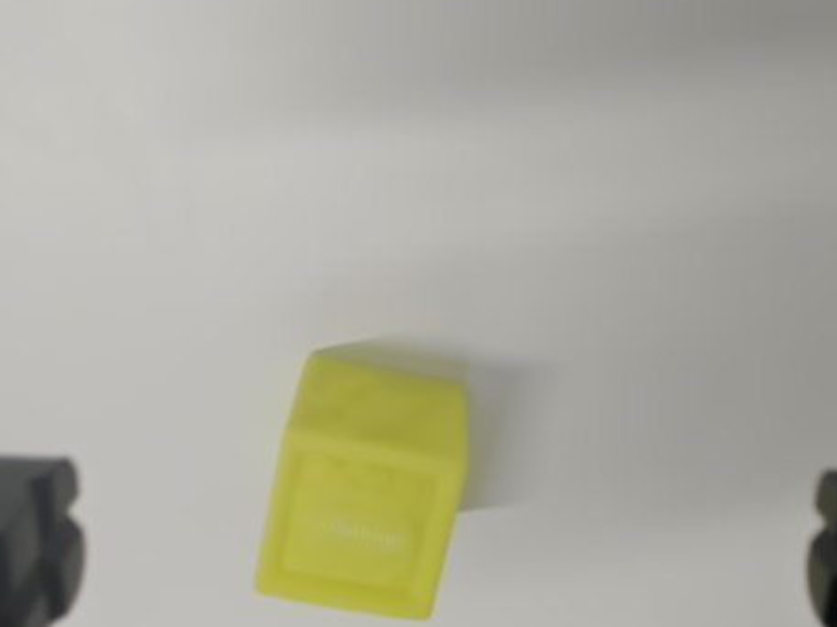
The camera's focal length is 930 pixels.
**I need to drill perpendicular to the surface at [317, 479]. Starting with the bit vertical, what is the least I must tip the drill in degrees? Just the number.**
13

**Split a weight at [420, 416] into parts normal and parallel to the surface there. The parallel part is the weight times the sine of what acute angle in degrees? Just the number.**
89

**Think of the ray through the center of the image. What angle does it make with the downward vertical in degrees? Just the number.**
21

